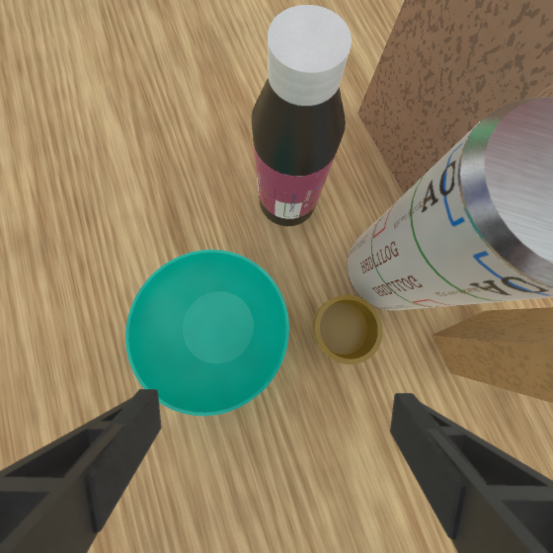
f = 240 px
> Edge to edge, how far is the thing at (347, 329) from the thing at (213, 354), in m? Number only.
0.02
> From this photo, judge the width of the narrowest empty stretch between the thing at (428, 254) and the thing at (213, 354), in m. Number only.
0.05
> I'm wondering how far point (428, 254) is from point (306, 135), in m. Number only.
0.07
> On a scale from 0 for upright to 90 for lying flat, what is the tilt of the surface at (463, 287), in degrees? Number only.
0
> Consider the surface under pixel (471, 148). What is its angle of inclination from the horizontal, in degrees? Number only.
45
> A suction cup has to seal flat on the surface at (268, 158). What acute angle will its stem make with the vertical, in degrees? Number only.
90
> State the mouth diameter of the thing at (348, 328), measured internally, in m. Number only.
0.04
